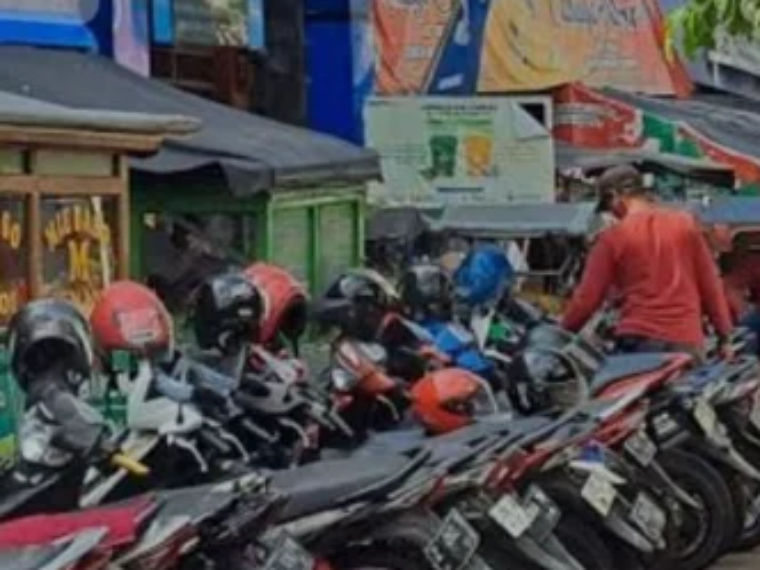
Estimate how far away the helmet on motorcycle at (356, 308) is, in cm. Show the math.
Edge pixels: (384, 276), (338, 334)
True size ≈ 27.5 cm
Size in pixels = √((384 - 338)² + (334 - 276)²) = 74 px
Focal length ≈ 2910 px
Distance from the camera = focal length · true size / size in pixels = 2910 · 27.5 / 74 = 1081.4 cm
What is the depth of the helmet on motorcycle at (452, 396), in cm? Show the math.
Edge pixels: (408, 400), (496, 400)
True size ≈ 30.4 cm
Size in pixels = 496 - 408 = 88 px
Distance from the camera = focal length · true size / size in pixels = 2910 · 30.4 / 88 = 1005.3 cm
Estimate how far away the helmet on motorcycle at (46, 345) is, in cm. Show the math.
Edge pixels: (31, 300), (31, 393)
True size ≈ 25.3 cm
Size in pixels = 393 - 300 = 93 px
Distance from the camera = focal length · true size / size in pixels = 2910 · 25.3 / 93 = 791.6 cm
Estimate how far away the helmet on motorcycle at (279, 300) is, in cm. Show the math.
Edge pixels: (267, 262), (285, 348)
True size ≈ 30.5 cm
Size in pixels = √((285 - 267)² + (348 - 262)²) = 88 px
Distance from the camera = focal length · true size / size in pixels = 2910 · 30.5 / 88 = 1008.6 cm
